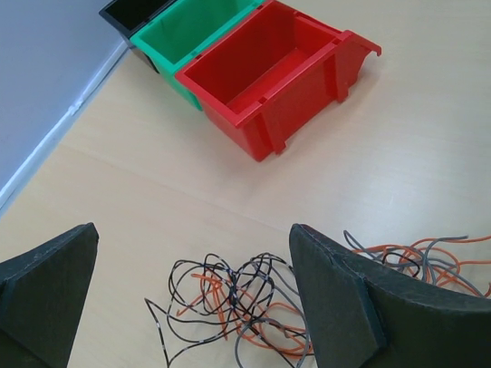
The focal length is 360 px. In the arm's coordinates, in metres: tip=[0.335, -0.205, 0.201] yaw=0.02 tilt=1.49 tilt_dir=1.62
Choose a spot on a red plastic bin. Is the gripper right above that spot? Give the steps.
Red plastic bin: pixel (283, 64)
Where the gripper would land: (287, 328)
Error right in the picture ≈ 0.039 m
Error up in the picture ≈ 0.311 m
Picture right, in the arm's axes = (cos(yaw), sin(yaw)) = (cos(0.02), sin(0.02)) = (1.000, 0.020)
Picture up, in the arm's axes = (-sin(yaw), cos(yaw)) = (-0.020, 1.000)
Move = error right * picture right + error up * picture up = 0.039 * (1.000, 0.020) + 0.311 * (-0.020, 1.000) = (0.033, 0.312) m
Goal = tip + move = (0.335, -0.205) + (0.033, 0.312) = (0.368, 0.107) m
Length of the move = sqrt(0.033^2 + 0.312^2) = 0.314 m
Lined up (within 0.02 m)? 0.314 >= 0.02, so no
